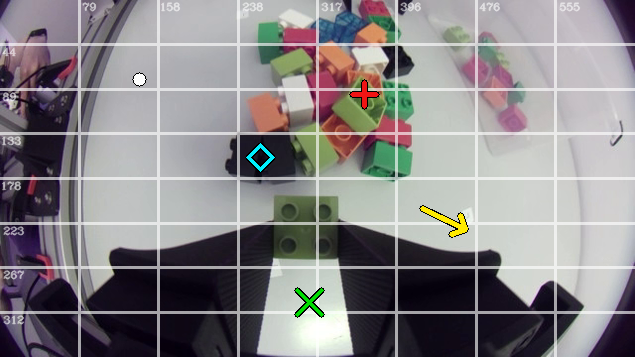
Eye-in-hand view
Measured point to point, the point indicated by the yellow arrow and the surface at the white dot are 399 millimeters apart.
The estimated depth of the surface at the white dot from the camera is 199 millimeters.
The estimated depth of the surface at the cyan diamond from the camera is 161 millimeters.
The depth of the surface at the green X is 160 millimeters.
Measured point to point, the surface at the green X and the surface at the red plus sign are 170 millimeters apart.
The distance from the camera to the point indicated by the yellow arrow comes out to 182 millimeters.
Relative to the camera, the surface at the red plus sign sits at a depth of 159 millimeters.
